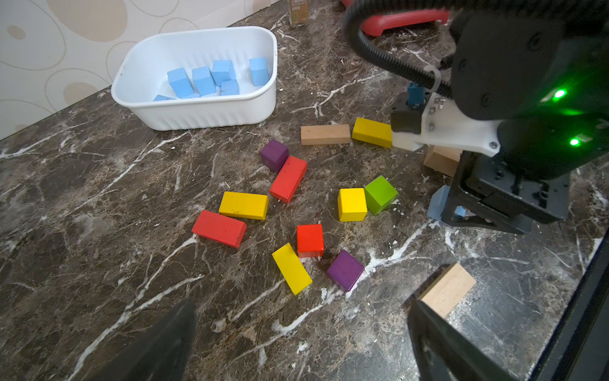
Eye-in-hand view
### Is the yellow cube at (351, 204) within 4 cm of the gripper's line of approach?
no

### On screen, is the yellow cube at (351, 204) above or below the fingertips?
above

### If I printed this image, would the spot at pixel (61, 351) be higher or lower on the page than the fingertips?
lower

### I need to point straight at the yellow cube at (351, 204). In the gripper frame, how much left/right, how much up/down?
5.9 cm to the right; 4.2 cm down

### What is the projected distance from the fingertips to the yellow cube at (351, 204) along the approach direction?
15.8 cm

